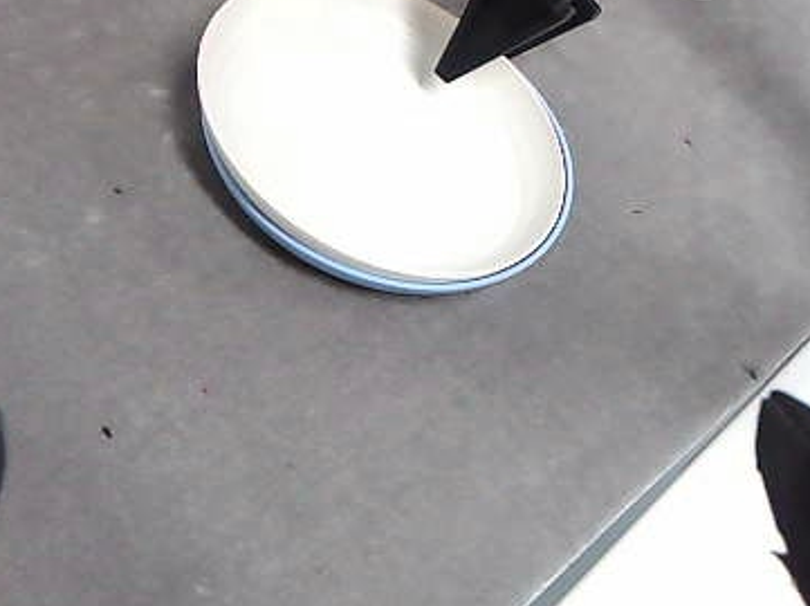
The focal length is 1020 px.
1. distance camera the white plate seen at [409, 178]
0.524 m
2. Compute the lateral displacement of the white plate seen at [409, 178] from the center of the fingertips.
0.012 m to the right
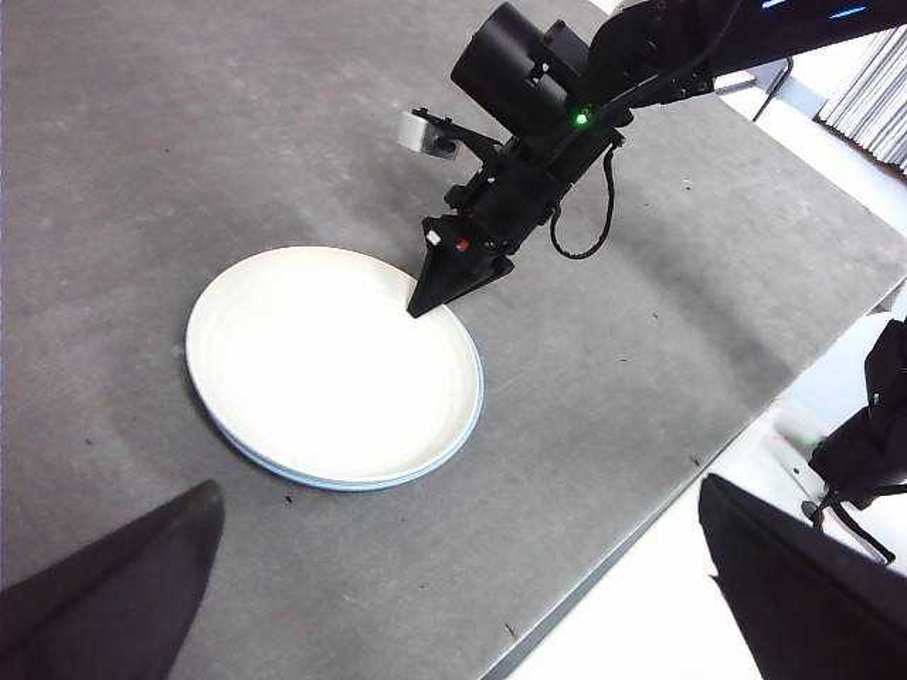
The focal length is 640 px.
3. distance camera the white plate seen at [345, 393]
0.458 m
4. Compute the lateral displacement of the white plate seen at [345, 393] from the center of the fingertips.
0.086 m to the left
